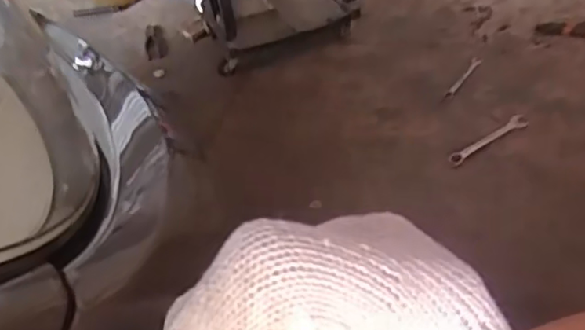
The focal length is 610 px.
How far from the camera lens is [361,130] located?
1.19 m

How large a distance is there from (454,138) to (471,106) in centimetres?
11.0

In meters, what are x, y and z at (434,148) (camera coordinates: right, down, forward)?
(0.260, -0.031, 1.114)

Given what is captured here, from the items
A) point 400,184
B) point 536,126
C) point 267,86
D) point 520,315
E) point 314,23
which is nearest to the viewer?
point 520,315

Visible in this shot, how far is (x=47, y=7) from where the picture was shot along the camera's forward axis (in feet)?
5.87

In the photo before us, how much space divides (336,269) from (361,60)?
1306 mm

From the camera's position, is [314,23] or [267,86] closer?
[267,86]

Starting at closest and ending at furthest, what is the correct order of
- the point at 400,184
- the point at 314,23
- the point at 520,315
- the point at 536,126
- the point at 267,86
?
the point at 520,315 < the point at 400,184 < the point at 536,126 < the point at 267,86 < the point at 314,23

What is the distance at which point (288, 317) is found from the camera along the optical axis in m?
0.12

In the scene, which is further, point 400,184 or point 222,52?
point 222,52

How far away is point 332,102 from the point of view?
1.26 metres

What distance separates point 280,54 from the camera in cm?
137.0

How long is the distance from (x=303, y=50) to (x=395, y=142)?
14.41 inches

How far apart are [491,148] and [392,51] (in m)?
0.42

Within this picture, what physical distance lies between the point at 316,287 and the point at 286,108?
1.12 metres

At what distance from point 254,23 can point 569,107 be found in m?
0.72

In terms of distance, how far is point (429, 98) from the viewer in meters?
1.26

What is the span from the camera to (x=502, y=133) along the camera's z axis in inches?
44.96

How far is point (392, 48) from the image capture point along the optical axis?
1450mm

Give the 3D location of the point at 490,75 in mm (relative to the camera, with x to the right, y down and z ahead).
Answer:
(424, -192, 1303)

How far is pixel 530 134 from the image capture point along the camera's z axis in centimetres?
114.0

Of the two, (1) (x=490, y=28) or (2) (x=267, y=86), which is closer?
(2) (x=267, y=86)

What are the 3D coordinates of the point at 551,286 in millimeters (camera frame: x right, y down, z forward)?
(374, 175, 879)
